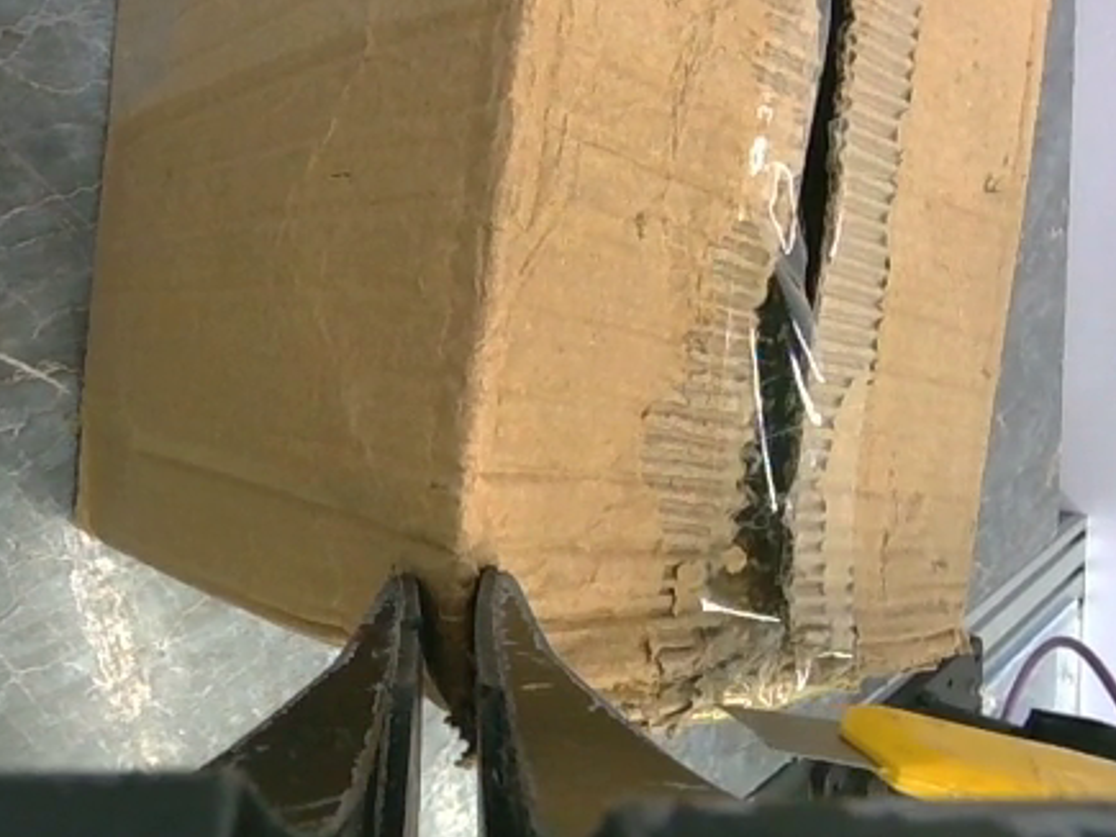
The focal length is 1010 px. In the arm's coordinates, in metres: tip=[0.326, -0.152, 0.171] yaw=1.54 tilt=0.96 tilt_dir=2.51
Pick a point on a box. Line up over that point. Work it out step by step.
Box: at (460, 191)
Where the gripper would land: (158, 506)
Gap right in the picture ≈ -0.002 m
Gap up in the picture ≈ 0.058 m
Picture right, in the arm's axes = (cos(yaw), sin(yaw)) = (cos(1.54), sin(1.54)) = (0.031, 1.000)
Picture up, in the arm's axes = (-sin(yaw), cos(yaw)) = (-1.000, 0.031)
Move = gap right * picture right + gap up * picture up = -0.002 * (0.031, 1.000) + 0.058 * (-1.000, 0.031) = (-0.058, 0.000) m
Goal = tip + move = (0.326, -0.152) + (-0.058, 0.000) = (0.268, -0.152) m
Distance to move = sqrt((-0.058)^2 + 0.000^2) = 0.058 m
Already lined up (within 0.02 m)? 0.058 >= 0.02, so no
